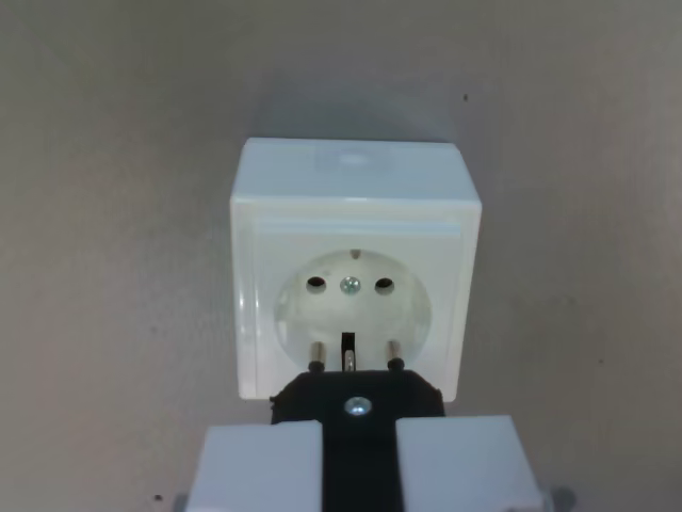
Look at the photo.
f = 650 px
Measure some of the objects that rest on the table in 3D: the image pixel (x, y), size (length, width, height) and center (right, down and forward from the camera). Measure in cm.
1. white power socket: [375, 242]; [5.9, 5.8, 5.1]; [0.2, 0.1, 18.4] cm

